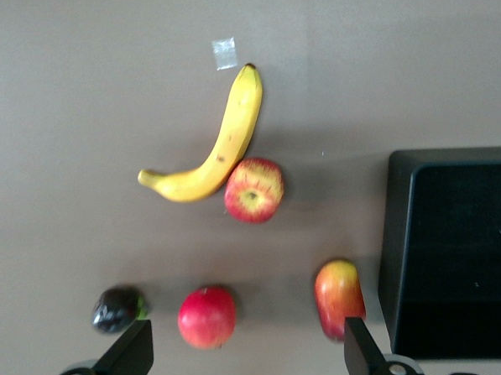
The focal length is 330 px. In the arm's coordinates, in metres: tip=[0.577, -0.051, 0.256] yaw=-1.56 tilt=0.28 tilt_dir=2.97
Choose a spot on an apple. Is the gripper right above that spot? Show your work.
Apple: pixel (253, 190)
Spot straight below the gripper: (270, 194)
Gap right in the picture ≈ -0.018 m
Gap up in the picture ≈ 0.003 m
Picture right, in the arm's axes = (cos(yaw), sin(yaw)) = (cos(-1.56), sin(-1.56)) = (0.011, -1.000)
Picture up, in the arm's axes = (-sin(yaw), cos(yaw)) = (1.000, 0.011)
Move = gap right · picture right + gap up · picture up = -0.018 · (0.011, -1.000) + 0.003 · (1.000, 0.011) = (0.003, 0.018) m
New position = tip + move = (0.577, -0.051) + (0.003, 0.018) = (0.580, -0.033) m
Length of the move = √(0.003² + 0.018²) = 0.018 m
Lined up (within 0.02 m)? 0.018 < 0.02, so yes
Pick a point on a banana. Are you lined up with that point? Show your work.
Banana: pixel (230, 142)
Spot straight below the gripper: (270, 194)
Gap right in the picture ≈ -0.045 m
Gap up in the picture ≈ 0.051 m
Picture right, in the arm's axes = (cos(yaw), sin(yaw)) = (cos(-1.56), sin(-1.56)) = (0.011, -1.000)
Picture up, in the arm's axes = (-sin(yaw), cos(yaw)) = (1.000, 0.011)
Move = gap right · picture right + gap up · picture up = -0.045 · (0.011, -1.000) + 0.051 · (1.000, 0.011) = (0.051, 0.046) m
New position = tip + move = (0.577, -0.051) + (0.051, 0.046) = (0.628, -0.005) m
Length of the move = √(0.051² + 0.046²) = 0.069 m
Lined up (within 0.02 m)? 0.069 ≥ 0.02, so no
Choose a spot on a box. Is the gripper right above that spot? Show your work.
Box: pixel (394, 233)
Spot straight below the gripper: (270, 194)
Gap right in the picture ≈ 0.140 m
Gap up in the picture ≈ -0.054 m
Picture right, in the arm's axes = (cos(yaw), sin(yaw)) = (cos(-1.56), sin(-1.56)) = (0.011, -1.000)
Picture up, in the arm's axes = (-sin(yaw), cos(yaw)) = (1.000, 0.011)
Move = gap right · picture right + gap up · picture up = 0.140 · (0.011, -1.000) + (-0.054) · (1.000, 0.011) = (-0.052, -0.141) m
New position = tip + move = (0.577, -0.051) + (-0.052, -0.141) = (0.525, -0.192) m
Length of the move = √((-0.052)² + (-0.141)²) = 0.150 m
Lined up (within 0.02 m)? 0.150 ≥ 0.02, so no
